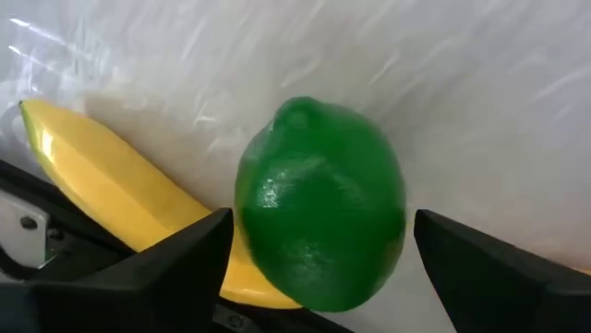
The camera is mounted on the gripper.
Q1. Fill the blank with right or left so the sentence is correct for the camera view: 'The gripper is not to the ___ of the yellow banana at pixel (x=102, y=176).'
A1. left

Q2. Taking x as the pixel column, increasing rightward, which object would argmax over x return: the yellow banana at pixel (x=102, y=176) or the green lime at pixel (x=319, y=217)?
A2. the green lime

